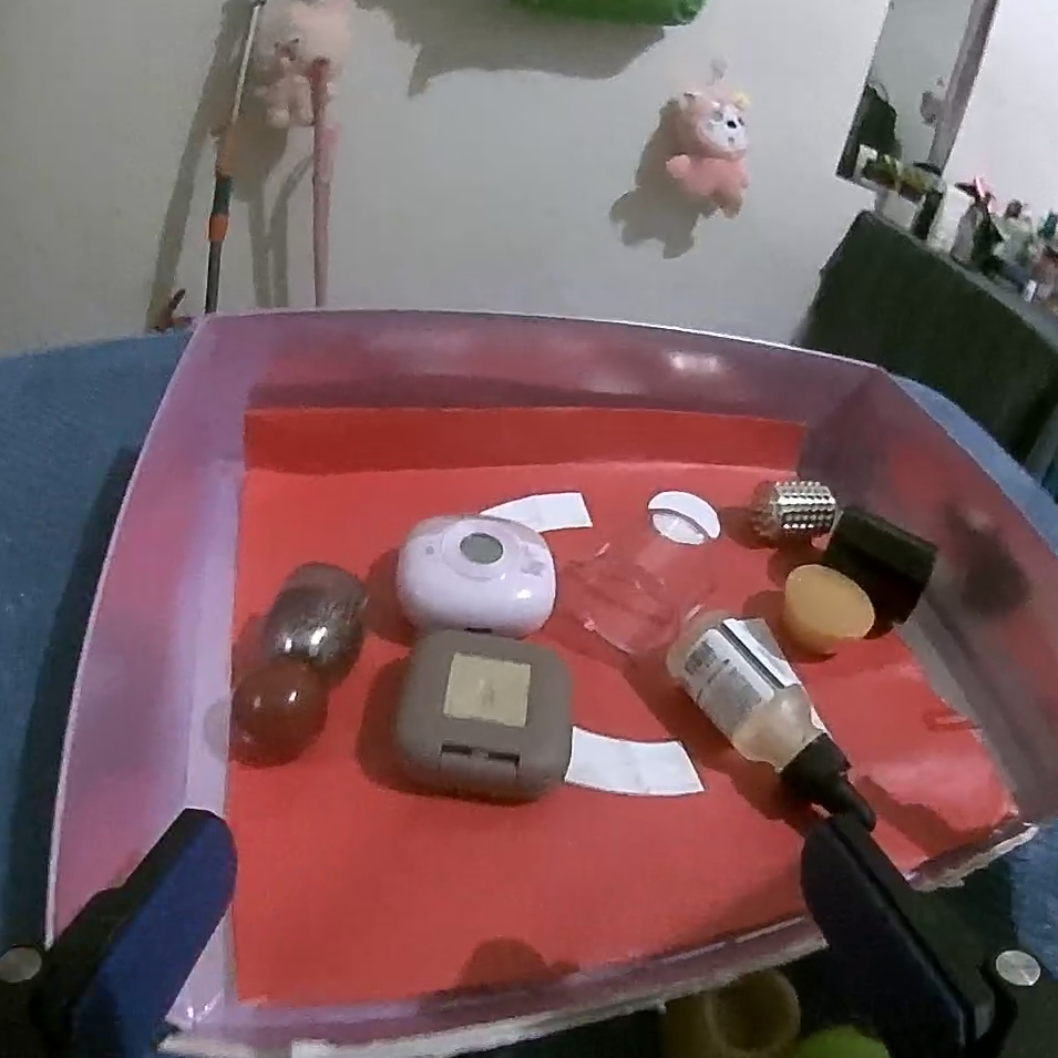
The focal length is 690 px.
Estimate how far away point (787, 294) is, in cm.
131.6
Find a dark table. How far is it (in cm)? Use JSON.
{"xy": [1021, 359], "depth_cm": 83.7}
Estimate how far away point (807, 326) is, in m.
1.39
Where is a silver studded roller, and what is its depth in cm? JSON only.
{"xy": [794, 514], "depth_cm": 26.3}
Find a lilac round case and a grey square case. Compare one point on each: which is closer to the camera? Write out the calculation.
Lilac round case: pixel (475, 581), depth ≈ 20.4 cm
Grey square case: pixel (470, 717), depth ≈ 17.6 cm
Compare the depths: 17.6 < 20.4
Answer: grey square case
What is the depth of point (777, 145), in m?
1.06
